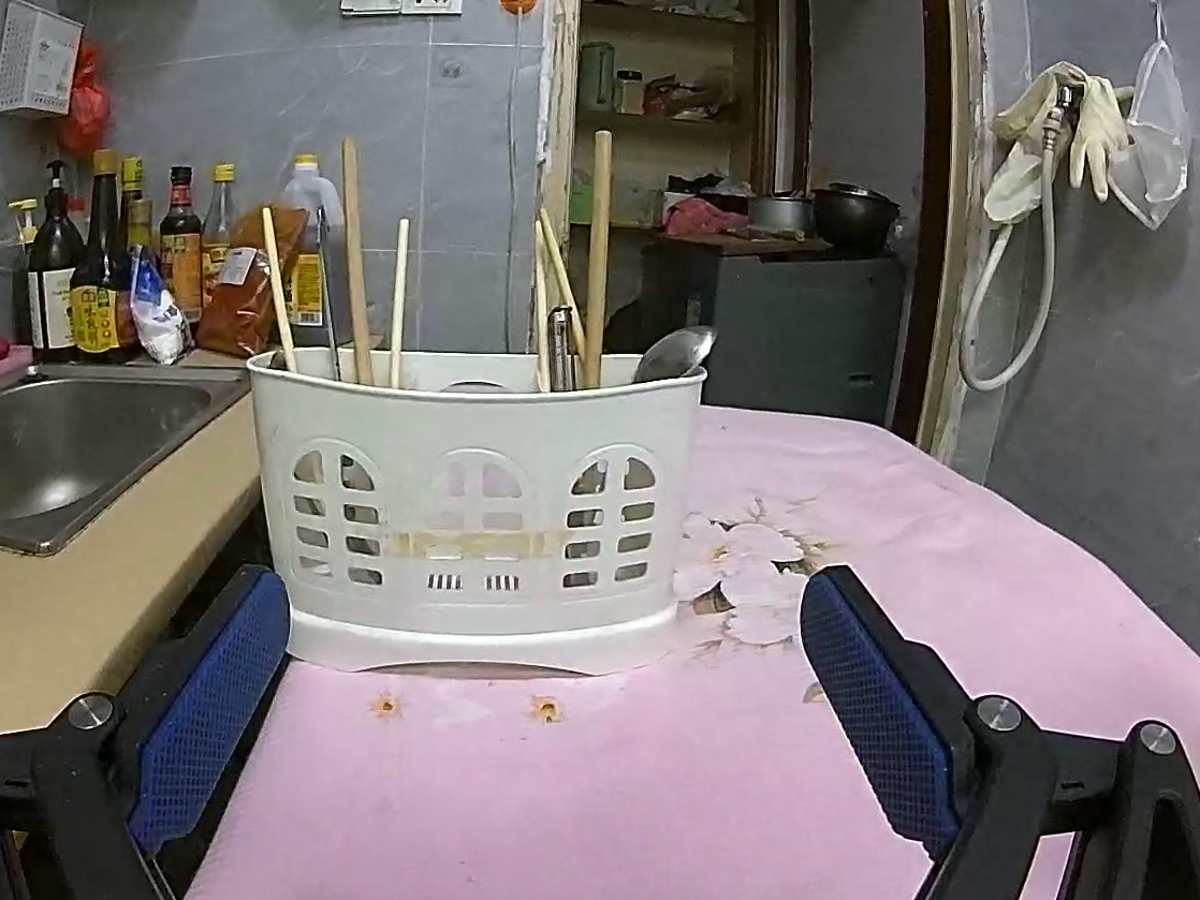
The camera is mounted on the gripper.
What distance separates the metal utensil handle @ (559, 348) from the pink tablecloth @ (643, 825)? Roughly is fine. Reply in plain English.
Straight-line distance, the metal utensil handle to the pink tablecloth: 0.20 meters.

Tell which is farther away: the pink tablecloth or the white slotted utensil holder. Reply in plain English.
In this photo, of the pink tablecloth and the white slotted utensil holder, the more distant one is the white slotted utensil holder.

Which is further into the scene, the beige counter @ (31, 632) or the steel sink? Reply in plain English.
For the beige counter versus the steel sink, the deeper object is the steel sink.

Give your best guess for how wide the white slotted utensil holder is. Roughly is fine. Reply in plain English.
The white slotted utensil holder is approximately 0.17 meters in width.

